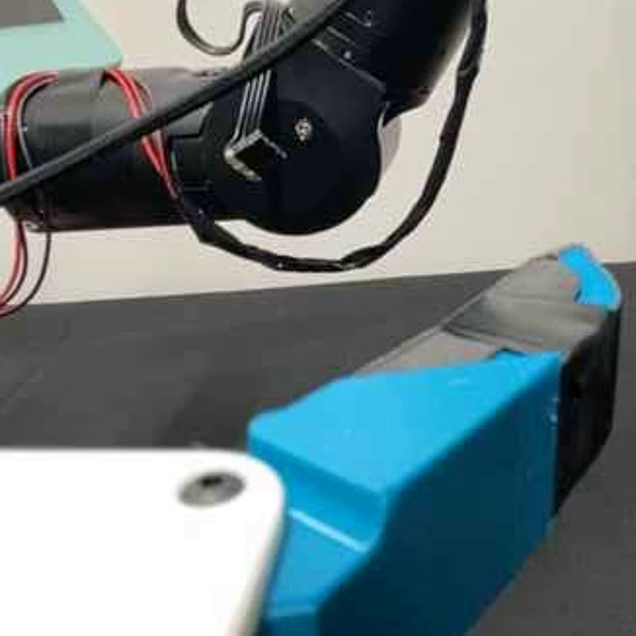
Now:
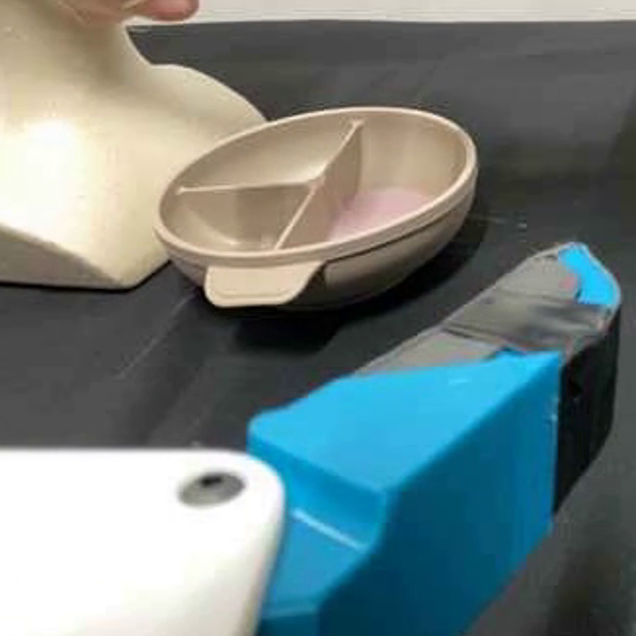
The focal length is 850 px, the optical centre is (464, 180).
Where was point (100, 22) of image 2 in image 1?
out of view
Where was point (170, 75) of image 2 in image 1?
out of view
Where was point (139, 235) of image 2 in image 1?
out of view
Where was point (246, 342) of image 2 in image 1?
out of view
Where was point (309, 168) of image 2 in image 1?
out of view
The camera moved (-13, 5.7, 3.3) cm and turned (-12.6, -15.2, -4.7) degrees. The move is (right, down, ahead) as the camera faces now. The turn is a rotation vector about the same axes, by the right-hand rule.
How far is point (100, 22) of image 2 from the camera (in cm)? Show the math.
Same point in image 1: out of view, so can't triangulate
Depth by eye ≈ 49.3 cm
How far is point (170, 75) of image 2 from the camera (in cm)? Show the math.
Same point in image 1: out of view, so can't triangulate
Depth by eye ≈ 58.2 cm
